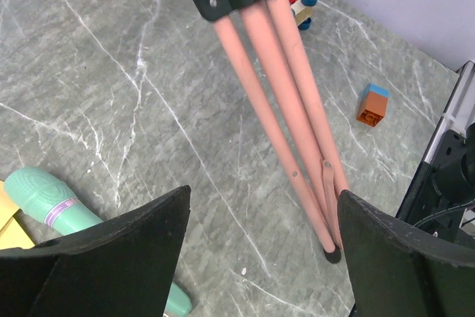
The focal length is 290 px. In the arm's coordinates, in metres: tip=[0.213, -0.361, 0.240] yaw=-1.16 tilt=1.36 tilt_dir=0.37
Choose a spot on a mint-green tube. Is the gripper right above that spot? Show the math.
Mint-green tube: pixel (41, 194)
Where the gripper would land: (234, 255)
Gap right in the image ≈ -0.205 m
Gap up in the image ≈ 0.043 m
Image right, in the arm's axes = (cos(yaw), sin(yaw)) = (cos(-1.16), sin(-1.16)) = (0.399, -0.917)
Image up, in the arm's axes = (-sin(yaw), cos(yaw)) = (0.917, 0.399)
Move = gap right × image right + gap up × image up = -0.205 × (0.399, -0.917) + 0.043 × (0.917, 0.399) = (-0.042, 0.205) m
Target = tip + move = (0.213, -0.361) + (-0.042, 0.205) = (0.171, -0.156) m
Length of the move = √((-0.042)² + 0.205²) = 0.209 m
Lined up (within 0.02 m)? 0.209 ≥ 0.02, so no
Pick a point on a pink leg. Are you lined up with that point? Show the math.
Pink leg: pixel (223, 26)
Where the gripper would land: (234, 255)
Gap right in the image ≈ -0.031 m
Gap up in the image ≈ 0.111 m
Image right, in the arm's axes = (cos(yaw), sin(yaw)) = (cos(-1.16), sin(-1.16)) = (0.399, -0.917)
Image up, in the arm's axes = (-sin(yaw), cos(yaw)) = (0.917, 0.399)
Move = gap right × image right + gap up × image up = -0.031 × (0.399, -0.917) + 0.111 × (0.917, 0.399) = (0.089, 0.073) m
Target = tip + move = (0.213, -0.361) + (0.089, 0.073) = (0.302, -0.288) m
Length of the move = √(0.089² + 0.073²) = 0.115 m
Lined up (within 0.02 m)? 0.115 ≥ 0.02, so no
